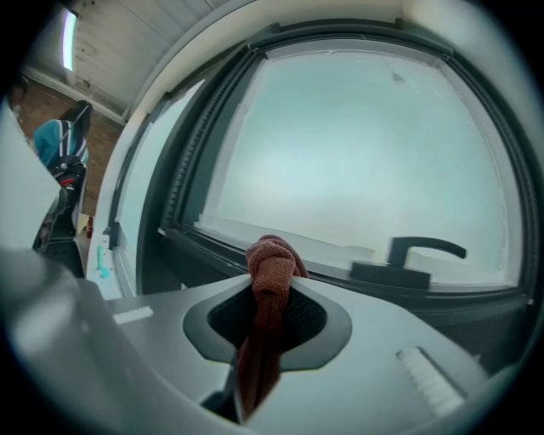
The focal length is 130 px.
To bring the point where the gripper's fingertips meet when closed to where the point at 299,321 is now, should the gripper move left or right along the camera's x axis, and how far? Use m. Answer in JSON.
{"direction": "right", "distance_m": 0.025}

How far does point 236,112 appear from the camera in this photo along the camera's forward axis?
33.1 centimetres

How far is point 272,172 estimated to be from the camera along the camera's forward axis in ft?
0.803

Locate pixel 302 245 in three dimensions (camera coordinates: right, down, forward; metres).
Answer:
(0.046, 0.050, 0.197)

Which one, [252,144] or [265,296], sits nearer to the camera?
[265,296]

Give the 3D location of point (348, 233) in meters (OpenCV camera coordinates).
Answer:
(0.113, 0.029, 0.173)

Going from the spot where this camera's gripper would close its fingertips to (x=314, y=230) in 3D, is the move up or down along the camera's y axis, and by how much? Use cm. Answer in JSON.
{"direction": "up", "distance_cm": 2.6}

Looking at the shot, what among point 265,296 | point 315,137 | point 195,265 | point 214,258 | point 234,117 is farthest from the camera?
point 234,117

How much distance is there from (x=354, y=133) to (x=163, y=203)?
0.423 metres

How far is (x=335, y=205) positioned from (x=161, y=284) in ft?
1.416

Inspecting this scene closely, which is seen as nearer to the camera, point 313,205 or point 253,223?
point 313,205

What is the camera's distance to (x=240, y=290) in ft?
0.248

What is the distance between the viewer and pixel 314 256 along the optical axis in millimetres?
185

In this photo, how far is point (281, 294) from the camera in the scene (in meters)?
0.077

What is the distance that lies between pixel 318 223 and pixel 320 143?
0.152 m

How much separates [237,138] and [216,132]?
6.0cm

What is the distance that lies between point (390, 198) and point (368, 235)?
70 mm

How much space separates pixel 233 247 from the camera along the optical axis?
18.9 centimetres

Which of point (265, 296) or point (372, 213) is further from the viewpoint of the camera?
point (372, 213)

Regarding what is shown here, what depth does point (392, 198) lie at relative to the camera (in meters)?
0.155

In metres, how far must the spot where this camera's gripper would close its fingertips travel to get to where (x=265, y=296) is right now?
0.029

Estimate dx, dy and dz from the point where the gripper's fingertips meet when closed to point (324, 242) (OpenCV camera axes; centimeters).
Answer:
(8.5, -0.9, 7.8)

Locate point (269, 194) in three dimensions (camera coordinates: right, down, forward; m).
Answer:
(-0.005, -0.037, 0.238)

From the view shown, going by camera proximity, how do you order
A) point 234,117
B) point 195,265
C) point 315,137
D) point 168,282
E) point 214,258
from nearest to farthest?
point 214,258 < point 195,265 < point 315,137 < point 168,282 < point 234,117

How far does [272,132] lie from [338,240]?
260 millimetres

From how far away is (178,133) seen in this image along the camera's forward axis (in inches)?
9.46

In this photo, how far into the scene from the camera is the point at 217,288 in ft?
0.239
